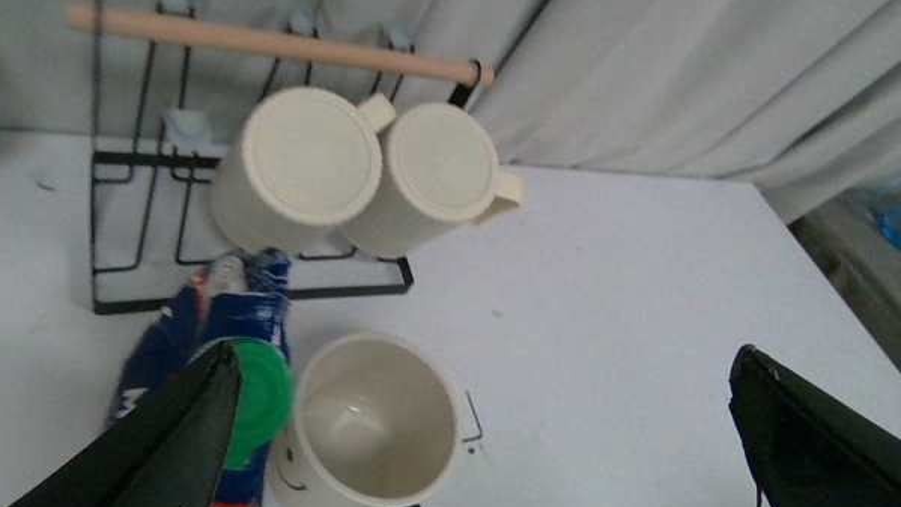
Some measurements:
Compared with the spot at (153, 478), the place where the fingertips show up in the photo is higher.
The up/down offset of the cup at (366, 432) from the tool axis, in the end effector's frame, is 0.239 m down.
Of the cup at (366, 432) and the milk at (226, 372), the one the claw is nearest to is the milk.
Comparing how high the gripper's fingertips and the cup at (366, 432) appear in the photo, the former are higher.
